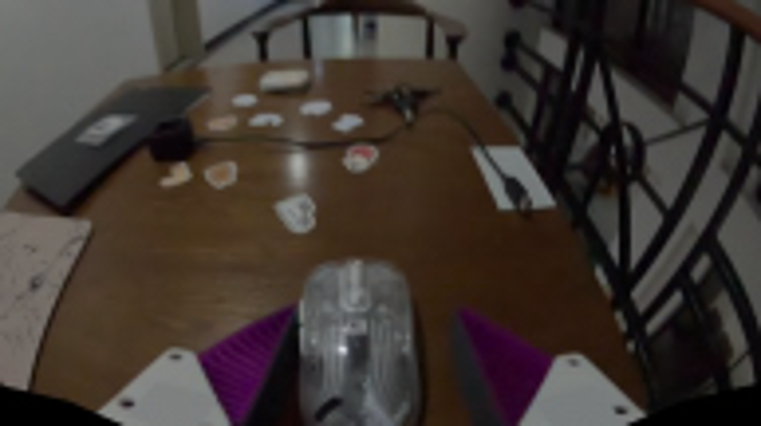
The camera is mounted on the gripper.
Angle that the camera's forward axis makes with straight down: 48°
